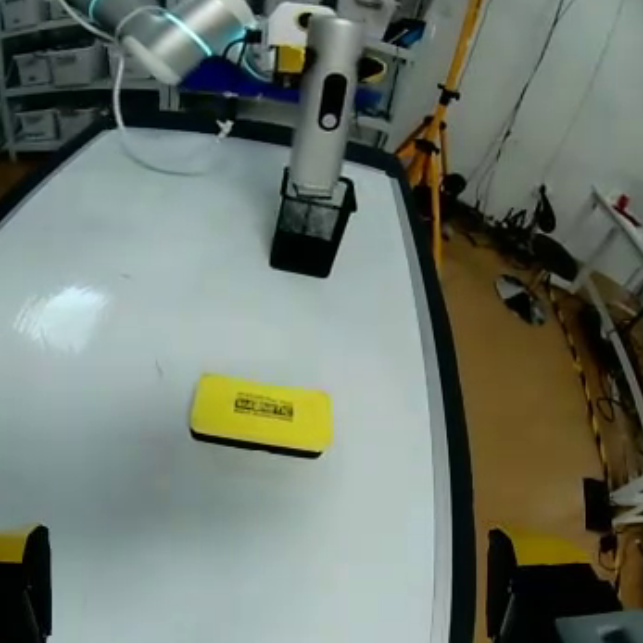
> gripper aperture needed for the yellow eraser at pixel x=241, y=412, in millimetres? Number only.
52
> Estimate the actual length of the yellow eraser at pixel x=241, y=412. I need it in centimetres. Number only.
10.8
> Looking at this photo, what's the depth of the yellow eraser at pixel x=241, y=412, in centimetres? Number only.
29.8
